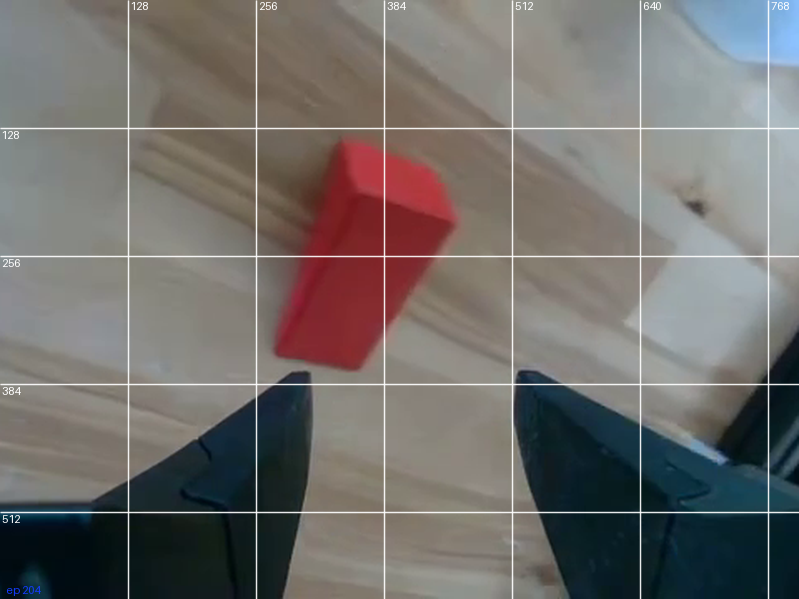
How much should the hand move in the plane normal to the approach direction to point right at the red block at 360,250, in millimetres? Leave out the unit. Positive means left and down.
(13, -19)
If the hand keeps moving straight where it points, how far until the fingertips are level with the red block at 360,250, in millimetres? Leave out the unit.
41
